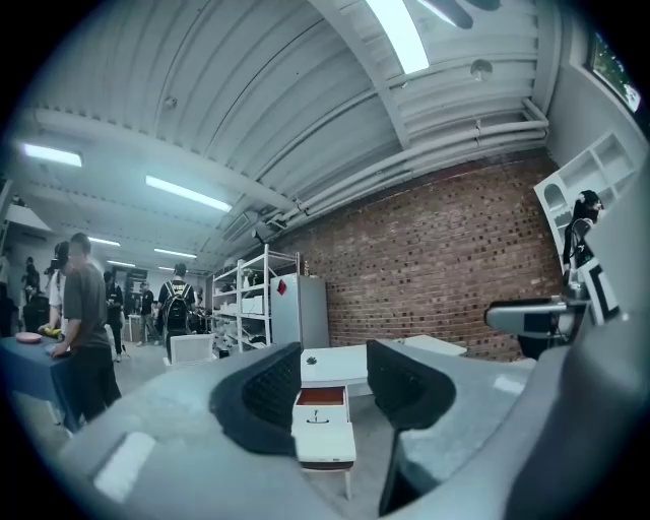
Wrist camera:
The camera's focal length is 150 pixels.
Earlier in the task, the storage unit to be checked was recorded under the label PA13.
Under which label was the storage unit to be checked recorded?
The storage unit was recorded under the label PA13.
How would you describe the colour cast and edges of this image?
The image has a cool bluish-green tint, and its edges darken to black in a wide-angle, fisheye-like view.
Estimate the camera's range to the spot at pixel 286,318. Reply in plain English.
Roughly 5.1ft from the viewpoint.
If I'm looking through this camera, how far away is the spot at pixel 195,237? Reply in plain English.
It's 10.0ft away.
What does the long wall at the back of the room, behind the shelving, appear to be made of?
Reddish-brown brick
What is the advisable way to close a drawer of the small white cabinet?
Push its front gently and evenly
